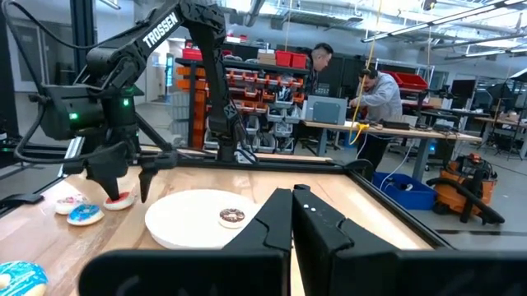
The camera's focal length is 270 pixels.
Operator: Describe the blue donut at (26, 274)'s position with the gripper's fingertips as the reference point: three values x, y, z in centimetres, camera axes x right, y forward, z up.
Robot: (-26.2, 16.8, -11.3)
